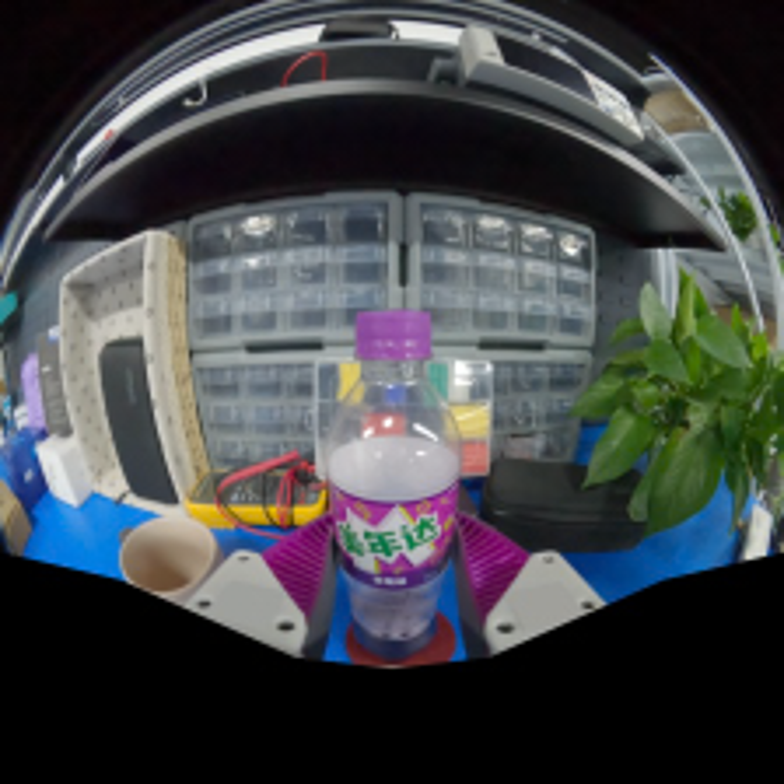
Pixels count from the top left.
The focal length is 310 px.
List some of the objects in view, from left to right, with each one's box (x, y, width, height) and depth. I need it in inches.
- yellow multimeter: [186, 469, 143, 59], 11.7 in
- black case: [480, 458, 164, 95], 9.9 in

